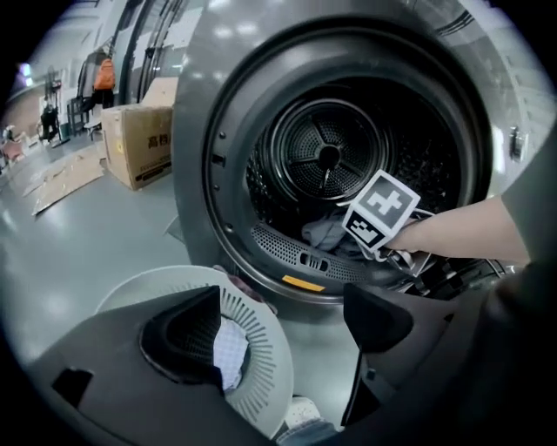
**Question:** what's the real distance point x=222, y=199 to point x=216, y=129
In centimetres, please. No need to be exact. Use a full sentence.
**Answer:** The straight-line distance between point x=222, y=199 and point x=216, y=129 is 9 cm.

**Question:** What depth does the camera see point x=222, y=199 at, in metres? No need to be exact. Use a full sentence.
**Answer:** Point x=222, y=199 lies at roughly 0.18 m from the camera.

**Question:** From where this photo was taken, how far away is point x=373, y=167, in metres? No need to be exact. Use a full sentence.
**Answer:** The distance between the lens and point x=373, y=167 is 0.50 m.

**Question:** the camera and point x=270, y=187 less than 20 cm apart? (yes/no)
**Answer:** No.

